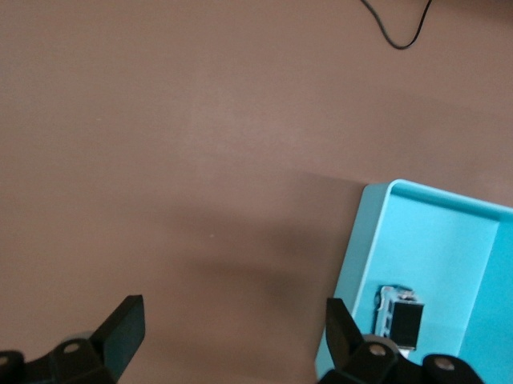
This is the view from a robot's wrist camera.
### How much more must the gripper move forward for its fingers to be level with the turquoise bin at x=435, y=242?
30.9 cm.

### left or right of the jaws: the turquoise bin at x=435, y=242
Right.

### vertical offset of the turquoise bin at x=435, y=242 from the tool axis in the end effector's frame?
5.3 cm down.

